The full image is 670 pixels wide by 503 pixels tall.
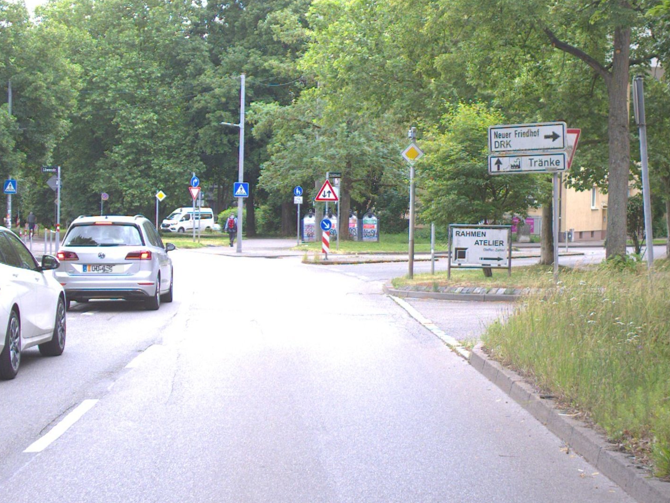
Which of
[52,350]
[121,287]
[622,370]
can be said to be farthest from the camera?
[121,287]

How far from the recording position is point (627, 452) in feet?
32.3

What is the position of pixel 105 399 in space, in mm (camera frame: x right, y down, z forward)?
(-1996, 1273, 13984)

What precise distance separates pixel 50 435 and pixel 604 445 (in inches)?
156

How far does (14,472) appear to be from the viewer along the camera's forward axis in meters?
9.95

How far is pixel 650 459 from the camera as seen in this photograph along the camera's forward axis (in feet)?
31.1

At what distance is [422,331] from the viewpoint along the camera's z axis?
23116 millimetres

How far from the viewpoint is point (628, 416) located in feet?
35.2

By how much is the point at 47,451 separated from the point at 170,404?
9.56ft

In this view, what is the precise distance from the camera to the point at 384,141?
2900 inches

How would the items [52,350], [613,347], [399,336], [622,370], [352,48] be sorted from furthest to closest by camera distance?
[352,48]
[399,336]
[52,350]
[613,347]
[622,370]

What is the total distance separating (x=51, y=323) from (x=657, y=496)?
907 centimetres

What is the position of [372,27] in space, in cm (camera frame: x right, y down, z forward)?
(114, -681, 4938)

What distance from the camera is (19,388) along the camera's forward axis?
14776 millimetres

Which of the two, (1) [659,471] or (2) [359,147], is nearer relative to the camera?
(1) [659,471]

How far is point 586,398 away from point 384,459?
6.94 feet

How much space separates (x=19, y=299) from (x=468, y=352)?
588 centimetres

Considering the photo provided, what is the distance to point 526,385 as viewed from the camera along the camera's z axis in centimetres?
1400

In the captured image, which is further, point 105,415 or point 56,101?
point 56,101

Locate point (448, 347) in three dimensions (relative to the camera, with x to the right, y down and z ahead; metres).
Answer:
(1.41, 1.17, 19.99)

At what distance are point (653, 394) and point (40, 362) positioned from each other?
8.33 meters

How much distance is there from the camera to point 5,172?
6937 centimetres
